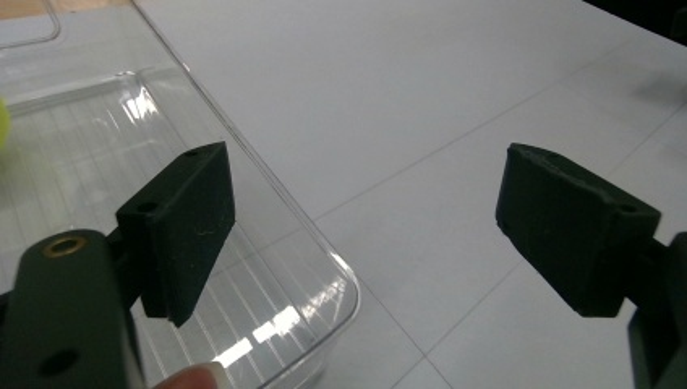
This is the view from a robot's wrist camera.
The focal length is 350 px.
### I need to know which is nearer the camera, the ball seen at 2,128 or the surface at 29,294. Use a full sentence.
Between the ball seen at 2,128 and the surface at 29,294, the one that comes first in depth is the surface at 29,294.

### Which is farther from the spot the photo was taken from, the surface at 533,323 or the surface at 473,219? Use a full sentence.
Of the surface at 533,323 and the surface at 473,219, the more distant from the viewpoint is the surface at 473,219.

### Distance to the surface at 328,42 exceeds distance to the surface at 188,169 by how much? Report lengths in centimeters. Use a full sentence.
Behind the surface at 188,169, at a greater camera distance, sits the surface at 328,42, by 24.7 cm.

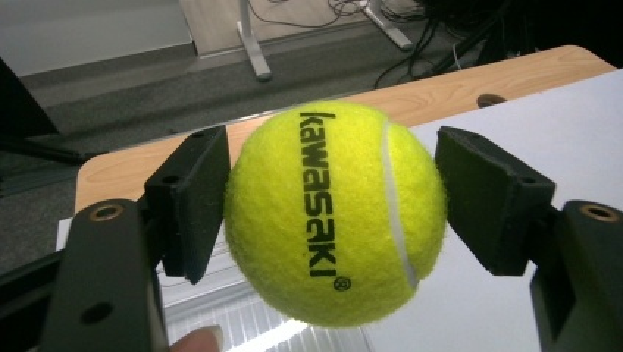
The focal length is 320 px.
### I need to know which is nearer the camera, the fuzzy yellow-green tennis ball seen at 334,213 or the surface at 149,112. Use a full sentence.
Between the fuzzy yellow-green tennis ball seen at 334,213 and the surface at 149,112, the one that comes first in depth is the fuzzy yellow-green tennis ball seen at 334,213.

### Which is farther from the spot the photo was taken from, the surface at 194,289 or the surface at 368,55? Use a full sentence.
Of the surface at 194,289 and the surface at 368,55, the more distant from the viewpoint is the surface at 368,55.

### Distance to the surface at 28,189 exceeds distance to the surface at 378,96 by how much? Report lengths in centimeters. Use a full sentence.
Behind the surface at 378,96, at a greater camera distance, sits the surface at 28,189, by 64.6 cm.

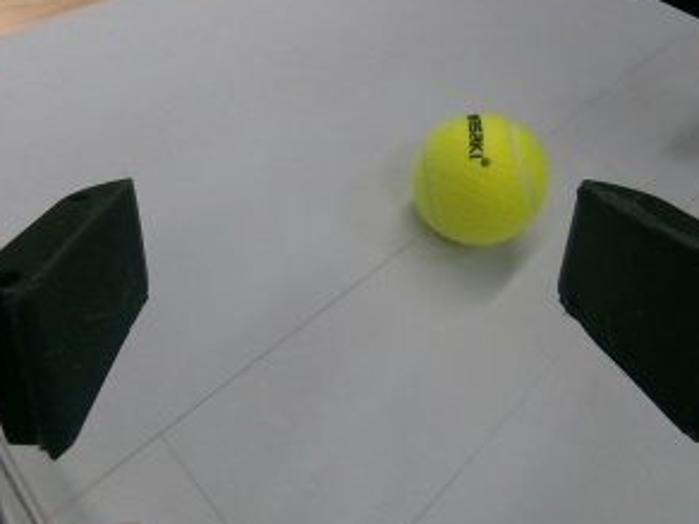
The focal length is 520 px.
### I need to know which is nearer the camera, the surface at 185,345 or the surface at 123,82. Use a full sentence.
Between the surface at 185,345 and the surface at 123,82, the one that comes first in depth is the surface at 185,345.

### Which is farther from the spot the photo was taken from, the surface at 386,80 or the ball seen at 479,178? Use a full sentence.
Of the surface at 386,80 and the ball seen at 479,178, the more distant from the viewpoint is the surface at 386,80.

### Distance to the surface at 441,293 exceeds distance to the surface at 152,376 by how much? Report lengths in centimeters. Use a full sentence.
Behind the surface at 152,376, at a greater camera distance, sits the surface at 441,293, by 4.9 cm.

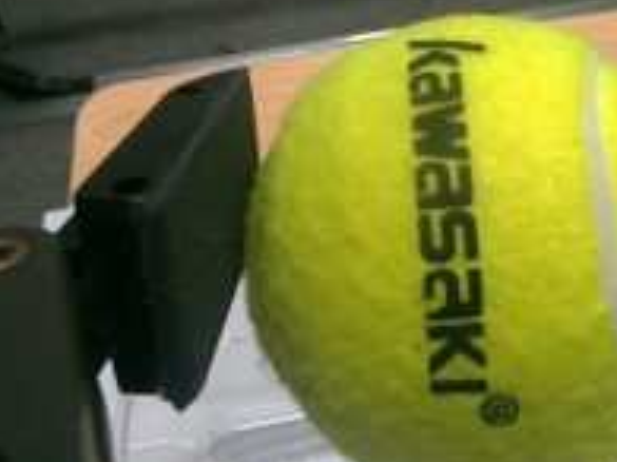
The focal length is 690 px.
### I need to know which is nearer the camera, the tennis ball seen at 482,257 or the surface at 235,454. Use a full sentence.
Between the tennis ball seen at 482,257 and the surface at 235,454, the one that comes first in depth is the tennis ball seen at 482,257.

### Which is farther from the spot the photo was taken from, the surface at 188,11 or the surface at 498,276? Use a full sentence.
Of the surface at 188,11 and the surface at 498,276, the more distant from the viewpoint is the surface at 188,11.

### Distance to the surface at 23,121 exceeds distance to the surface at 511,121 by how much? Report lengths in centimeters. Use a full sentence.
Behind the surface at 511,121, at a greater camera distance, sits the surface at 23,121, by 124.8 cm.

